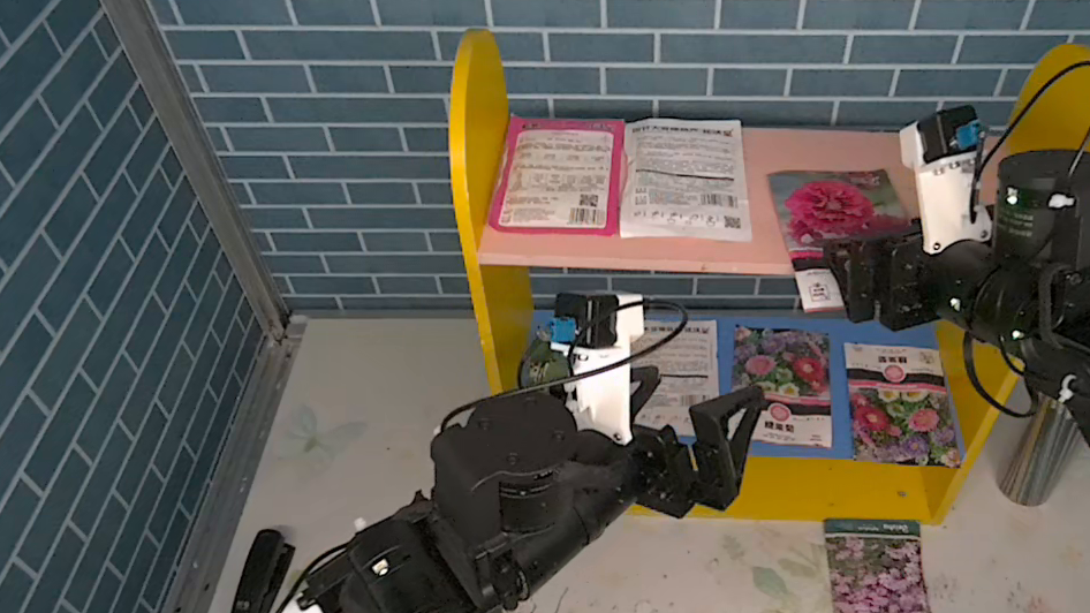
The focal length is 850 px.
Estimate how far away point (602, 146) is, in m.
0.803
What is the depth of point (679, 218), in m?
0.734
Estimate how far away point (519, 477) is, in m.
0.413
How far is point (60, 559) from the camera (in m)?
0.808
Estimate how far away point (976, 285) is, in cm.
55.1
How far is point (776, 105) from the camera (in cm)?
101.1
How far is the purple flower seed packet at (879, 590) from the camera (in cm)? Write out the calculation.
Opposite edges: (831, 596), (927, 585)
True span ~ 11.0 cm
Span in the image = sqrt((927 - 831)**2 + (596 - 585)**2) = 97 px
Depth = focal length * true span / span in the image = 850 * 11.0 / 97 = 96.4 cm
